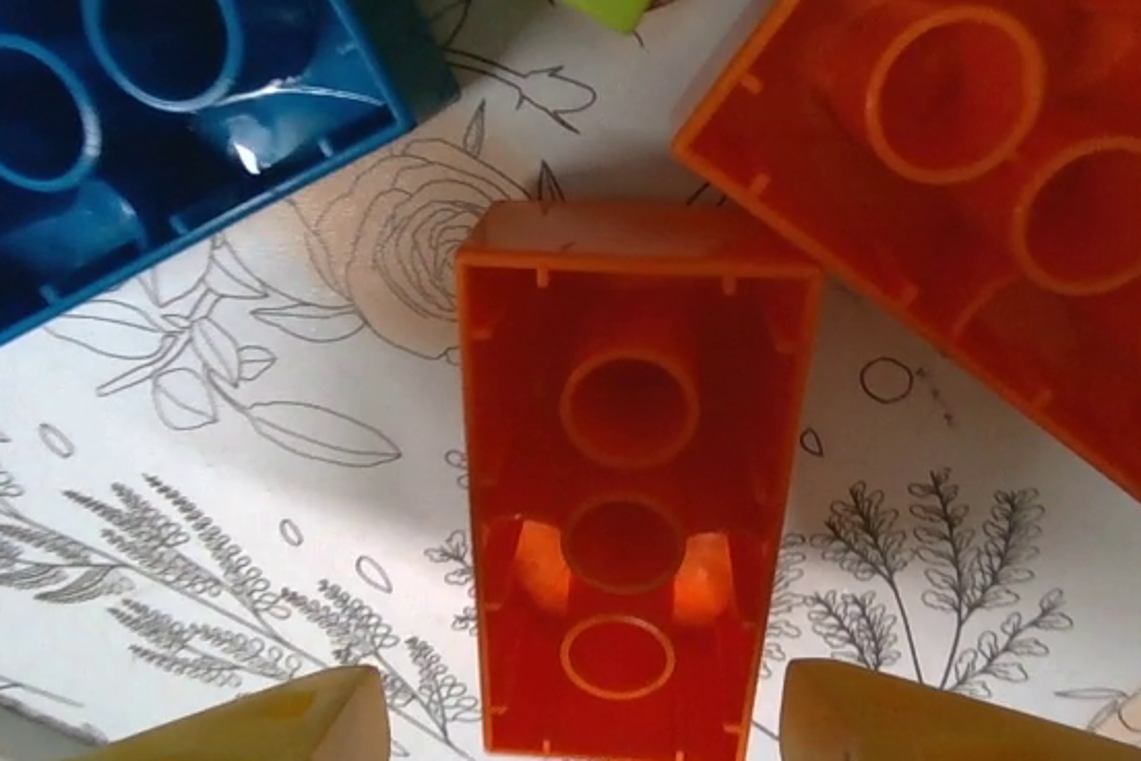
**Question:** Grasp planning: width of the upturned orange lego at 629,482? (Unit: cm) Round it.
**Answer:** 3

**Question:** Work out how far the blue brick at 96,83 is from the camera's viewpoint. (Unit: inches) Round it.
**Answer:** 3

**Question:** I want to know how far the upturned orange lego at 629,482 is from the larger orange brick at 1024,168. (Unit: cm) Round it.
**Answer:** 4

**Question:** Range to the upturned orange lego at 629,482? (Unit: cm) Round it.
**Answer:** 8

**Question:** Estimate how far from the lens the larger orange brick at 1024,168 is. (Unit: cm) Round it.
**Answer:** 7

